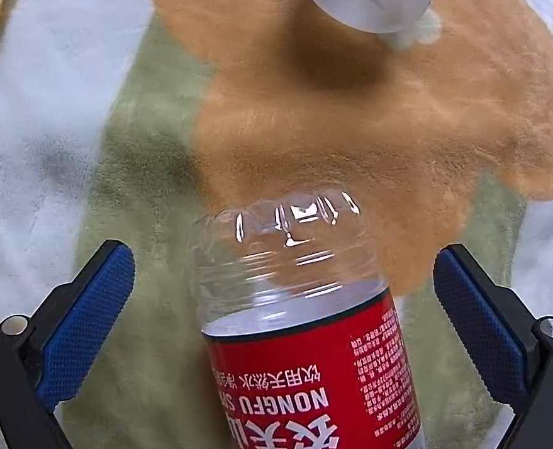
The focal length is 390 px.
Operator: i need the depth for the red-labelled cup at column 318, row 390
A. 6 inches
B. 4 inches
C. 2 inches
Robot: B
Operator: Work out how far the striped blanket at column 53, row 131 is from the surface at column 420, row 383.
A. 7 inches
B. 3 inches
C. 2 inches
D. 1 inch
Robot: A
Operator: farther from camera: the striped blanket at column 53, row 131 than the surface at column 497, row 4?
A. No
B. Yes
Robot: A
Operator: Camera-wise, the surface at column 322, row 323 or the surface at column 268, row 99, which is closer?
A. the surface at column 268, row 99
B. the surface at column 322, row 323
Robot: B
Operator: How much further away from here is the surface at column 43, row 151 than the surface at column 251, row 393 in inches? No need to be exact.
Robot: 1 inch
